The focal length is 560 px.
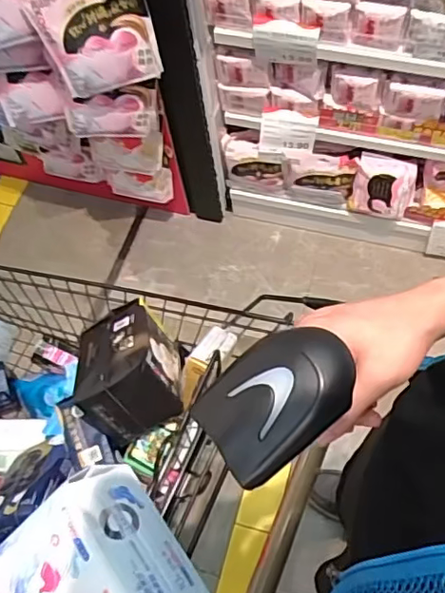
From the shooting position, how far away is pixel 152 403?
2.272 feet

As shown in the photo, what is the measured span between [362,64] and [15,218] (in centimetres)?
141.3

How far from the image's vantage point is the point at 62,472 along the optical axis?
0.817m

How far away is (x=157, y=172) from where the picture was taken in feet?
5.653

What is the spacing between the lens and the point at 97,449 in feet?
2.380

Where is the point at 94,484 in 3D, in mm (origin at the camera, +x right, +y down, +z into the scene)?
(-77, 115, 354)

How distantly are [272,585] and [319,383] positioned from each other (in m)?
0.317

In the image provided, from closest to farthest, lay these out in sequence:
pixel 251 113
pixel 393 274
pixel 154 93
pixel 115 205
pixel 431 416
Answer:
pixel 431 416, pixel 154 93, pixel 251 113, pixel 393 274, pixel 115 205

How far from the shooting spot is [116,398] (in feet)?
2.229

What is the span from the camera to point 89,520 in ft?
1.090

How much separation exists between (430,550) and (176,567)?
0.150m

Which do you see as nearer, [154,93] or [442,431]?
[442,431]

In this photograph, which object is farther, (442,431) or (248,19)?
(248,19)

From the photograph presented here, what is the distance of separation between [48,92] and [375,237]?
107.2 cm

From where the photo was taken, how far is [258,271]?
1829 mm

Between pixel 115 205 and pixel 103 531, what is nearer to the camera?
pixel 103 531

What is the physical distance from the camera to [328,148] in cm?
158.2

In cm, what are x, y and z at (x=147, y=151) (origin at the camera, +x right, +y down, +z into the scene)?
(-21.0, -41.3, 162.1)

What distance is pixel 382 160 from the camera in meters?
1.538

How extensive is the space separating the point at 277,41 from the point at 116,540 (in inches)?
49.32

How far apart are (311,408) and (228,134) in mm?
1448

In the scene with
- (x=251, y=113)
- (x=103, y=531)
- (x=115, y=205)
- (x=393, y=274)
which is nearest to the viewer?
(x=103, y=531)

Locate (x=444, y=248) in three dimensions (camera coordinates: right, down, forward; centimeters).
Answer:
(70.2, -15.1, 172.7)
